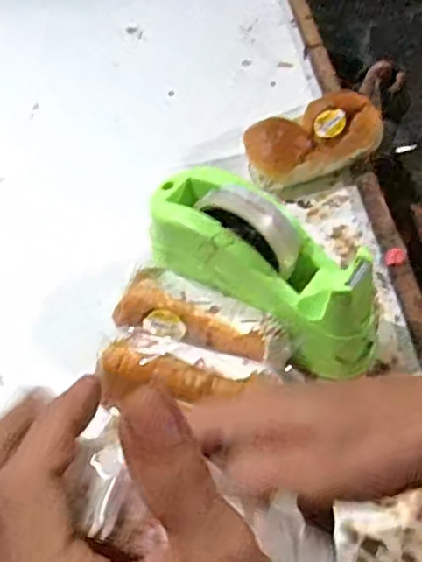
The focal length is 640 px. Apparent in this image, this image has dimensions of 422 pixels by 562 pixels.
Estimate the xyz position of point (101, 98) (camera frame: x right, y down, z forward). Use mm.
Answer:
(-121, -210, 741)

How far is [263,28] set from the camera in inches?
32.06

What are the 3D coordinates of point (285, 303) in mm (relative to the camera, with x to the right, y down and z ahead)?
(57, 16, 470)

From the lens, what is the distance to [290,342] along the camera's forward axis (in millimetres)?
474

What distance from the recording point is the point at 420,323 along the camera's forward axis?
0.515m

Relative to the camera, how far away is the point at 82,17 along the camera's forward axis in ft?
2.674

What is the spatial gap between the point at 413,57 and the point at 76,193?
821mm

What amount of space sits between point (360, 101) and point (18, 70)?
41.1 cm

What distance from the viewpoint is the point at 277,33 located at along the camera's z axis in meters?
0.808

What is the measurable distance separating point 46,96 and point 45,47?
0.097m

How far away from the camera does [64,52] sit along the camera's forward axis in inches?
30.94

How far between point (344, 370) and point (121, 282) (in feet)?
0.697

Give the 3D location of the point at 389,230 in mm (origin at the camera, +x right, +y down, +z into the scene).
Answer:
(171, -48, 589)

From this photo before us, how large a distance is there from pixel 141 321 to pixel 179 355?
4.9 centimetres

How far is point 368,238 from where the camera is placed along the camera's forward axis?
0.595 metres

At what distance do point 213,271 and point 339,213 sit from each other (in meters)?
0.193

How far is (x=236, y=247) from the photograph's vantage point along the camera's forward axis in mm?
469

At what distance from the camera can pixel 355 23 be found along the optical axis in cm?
125.6
